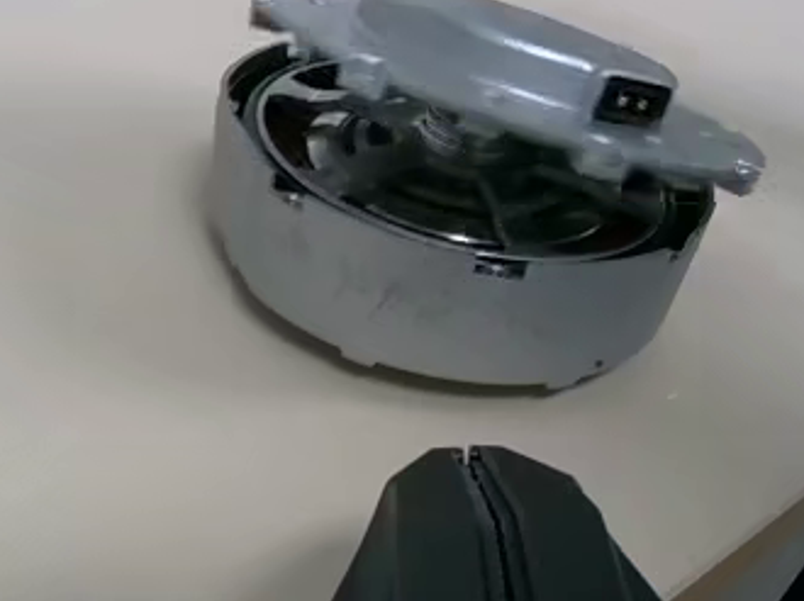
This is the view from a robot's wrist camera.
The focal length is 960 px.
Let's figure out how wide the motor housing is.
3.2 in
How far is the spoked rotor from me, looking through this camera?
5.9 in
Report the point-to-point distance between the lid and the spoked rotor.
0.7 in
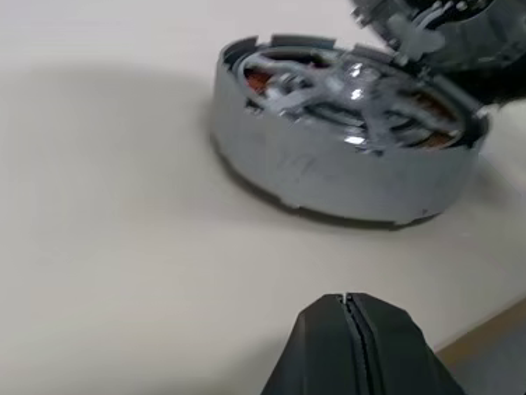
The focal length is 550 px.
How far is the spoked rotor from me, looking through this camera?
6.6 in
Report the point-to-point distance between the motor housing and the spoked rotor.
1.6 in
